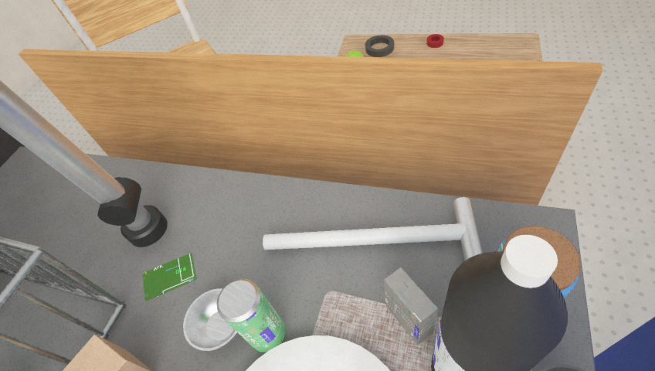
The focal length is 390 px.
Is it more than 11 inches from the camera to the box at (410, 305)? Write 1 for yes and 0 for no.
1
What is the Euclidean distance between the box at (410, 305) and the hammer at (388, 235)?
The distance of the box at (410, 305) from the hammer at (388, 235) is about 6.1 inches.
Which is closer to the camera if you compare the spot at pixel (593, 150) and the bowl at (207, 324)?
Of the spot at pixel (593, 150) and the bowl at (207, 324), the camera is closer to the bowl at (207, 324).
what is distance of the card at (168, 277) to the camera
The distance between the lens and the card at (168, 277) is 25.2 inches.
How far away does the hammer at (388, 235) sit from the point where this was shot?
The z-distance from the camera to the hammer at (388, 235) is 23.6 inches.
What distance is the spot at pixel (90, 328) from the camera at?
The estimated depth of the spot at pixel (90, 328) from the camera is 22.0 inches.
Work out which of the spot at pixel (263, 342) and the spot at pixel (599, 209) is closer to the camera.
Looking at the spot at pixel (263, 342) and the spot at pixel (599, 209), what sits nearer the lens is the spot at pixel (263, 342).
